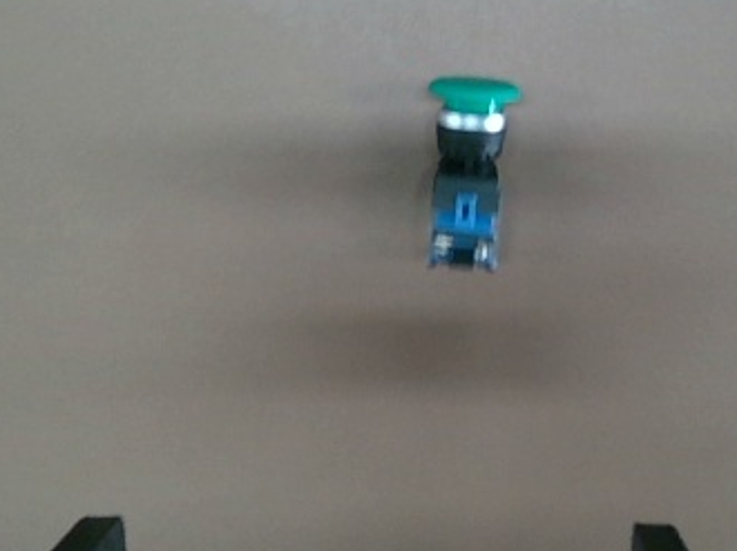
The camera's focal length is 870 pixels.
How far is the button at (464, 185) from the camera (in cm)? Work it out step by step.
Real size: about 7.9 cm
Edges: (456, 265), (476, 79)
Apparent size = sqrt((476 - 456)^2 + (265 - 79)^2) = 187 px
Distance from the camera = focal length * real size / apparent size = 870 * 7.9 / 187 = 36.8 cm
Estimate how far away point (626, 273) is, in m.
0.402
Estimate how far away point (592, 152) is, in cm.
39.0
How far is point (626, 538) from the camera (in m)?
0.429
